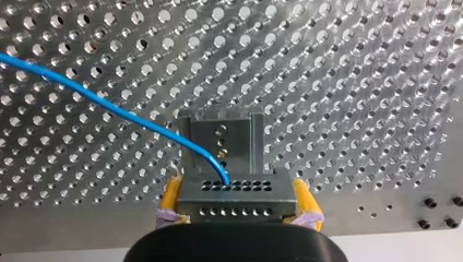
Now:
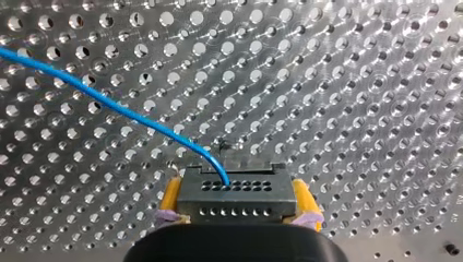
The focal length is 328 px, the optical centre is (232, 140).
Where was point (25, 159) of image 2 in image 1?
[36, 122]
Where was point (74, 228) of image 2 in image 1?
[82, 184]
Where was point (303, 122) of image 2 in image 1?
[290, 85]
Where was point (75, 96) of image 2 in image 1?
[78, 61]
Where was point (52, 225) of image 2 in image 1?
[63, 181]
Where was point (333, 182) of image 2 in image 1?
[318, 141]
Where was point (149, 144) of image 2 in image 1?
[147, 106]
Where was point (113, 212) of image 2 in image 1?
[117, 169]
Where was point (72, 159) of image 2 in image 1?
[78, 121]
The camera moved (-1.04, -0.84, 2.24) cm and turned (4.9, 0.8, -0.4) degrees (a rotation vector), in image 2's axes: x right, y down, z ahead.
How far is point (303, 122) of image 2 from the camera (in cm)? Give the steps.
In image 1: (290, 85)
Lens distortion: small
Corrected for the turn = (290, 85) rotated by (-4.9, -0.8, 0.4) degrees = (285, 114)
Parallax in x = 285 - 303 = -18 px
Pixels from centre = 285 - 232 = 53 px
Depth = (focal length × move right - pixels from centre × move ahead) / parallax = (328 × (-1.04) - 53 × 2.24) / (-18) = (-341.12 - 118.72) / (-18) = -459.84 / (-18) = 25.5 cm
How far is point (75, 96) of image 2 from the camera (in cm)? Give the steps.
In image 1: (78, 61)
Lens distortion: small
Corrected for the turn = (78, 61) rotated by (-4.9, -0.8, 0.4) degrees = (75, 89)
Parallax in y = 89 - 96 = -7 px, too small to triangulate
Estimated depth ≈ 24.2 cm
